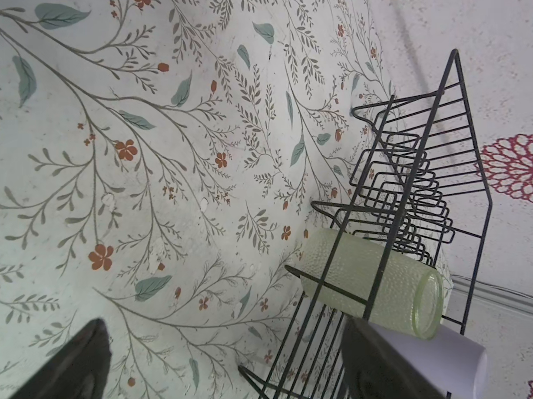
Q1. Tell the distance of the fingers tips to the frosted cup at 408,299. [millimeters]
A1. 221 mm, roughly.

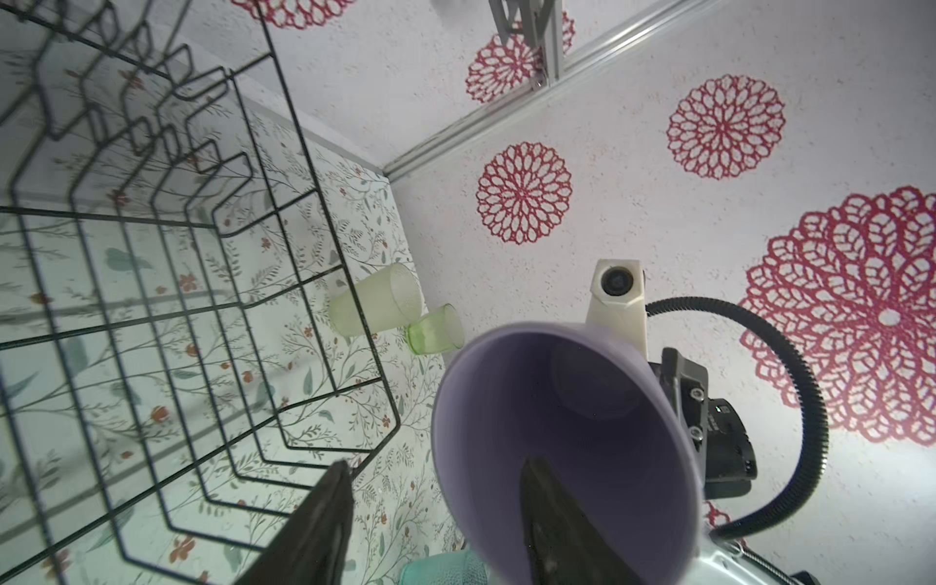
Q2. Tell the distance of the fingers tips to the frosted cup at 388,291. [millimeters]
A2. 324 mm, roughly.

